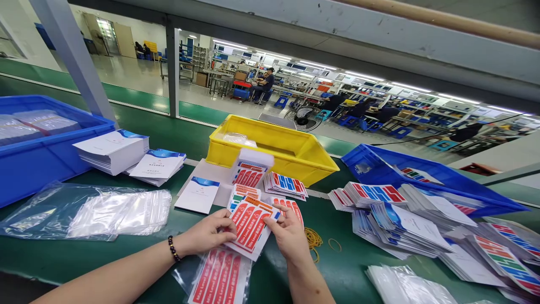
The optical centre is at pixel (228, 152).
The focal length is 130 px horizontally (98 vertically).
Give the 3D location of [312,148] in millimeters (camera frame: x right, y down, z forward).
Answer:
(398, -26, 630)

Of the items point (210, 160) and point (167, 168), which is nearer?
point (167, 168)

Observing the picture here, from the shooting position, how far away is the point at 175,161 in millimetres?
428

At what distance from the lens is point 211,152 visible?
518mm

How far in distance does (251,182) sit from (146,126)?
78.9 centimetres

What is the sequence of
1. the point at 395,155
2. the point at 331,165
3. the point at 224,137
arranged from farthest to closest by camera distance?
the point at 395,155 → the point at 224,137 → the point at 331,165

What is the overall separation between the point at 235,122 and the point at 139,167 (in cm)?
52.2

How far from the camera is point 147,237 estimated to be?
0.30m

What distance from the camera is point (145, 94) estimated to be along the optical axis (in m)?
4.64

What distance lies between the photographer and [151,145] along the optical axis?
804mm

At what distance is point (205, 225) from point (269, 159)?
29.6 centimetres

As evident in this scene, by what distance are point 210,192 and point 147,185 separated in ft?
0.69

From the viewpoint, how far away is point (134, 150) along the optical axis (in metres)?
0.38

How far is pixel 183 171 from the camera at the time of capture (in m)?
0.51

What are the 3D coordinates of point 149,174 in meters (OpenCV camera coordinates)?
(-0.217, 0.080, 0.367)

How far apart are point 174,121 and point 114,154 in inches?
23.63

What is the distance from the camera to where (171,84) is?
2.286 feet

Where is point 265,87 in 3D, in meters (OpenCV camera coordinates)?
(1.194, -2.785, 4.315)

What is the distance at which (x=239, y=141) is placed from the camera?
711mm

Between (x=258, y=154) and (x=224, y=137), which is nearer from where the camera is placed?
(x=258, y=154)

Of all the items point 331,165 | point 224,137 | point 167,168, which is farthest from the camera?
point 224,137

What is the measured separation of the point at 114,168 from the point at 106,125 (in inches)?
6.66

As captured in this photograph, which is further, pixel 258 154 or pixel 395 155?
pixel 395 155
